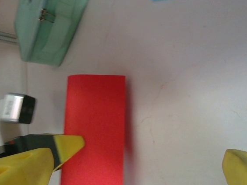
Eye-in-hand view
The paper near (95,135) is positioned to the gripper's left.
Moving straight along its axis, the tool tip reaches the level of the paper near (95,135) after 12.3 centimetres.
